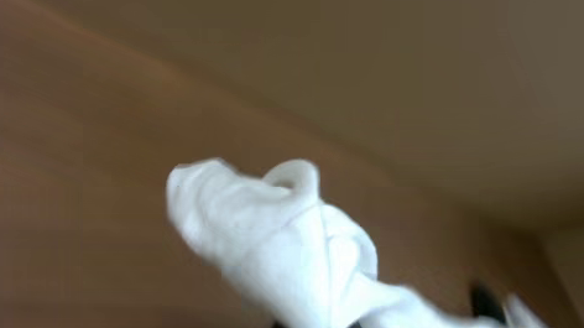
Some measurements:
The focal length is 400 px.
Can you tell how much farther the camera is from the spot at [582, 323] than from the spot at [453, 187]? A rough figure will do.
162mm

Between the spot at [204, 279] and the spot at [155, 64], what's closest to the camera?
the spot at [204, 279]

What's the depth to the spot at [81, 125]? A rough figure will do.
284mm

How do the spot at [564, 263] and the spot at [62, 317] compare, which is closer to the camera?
the spot at [62, 317]

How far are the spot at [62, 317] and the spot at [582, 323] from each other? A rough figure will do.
946mm

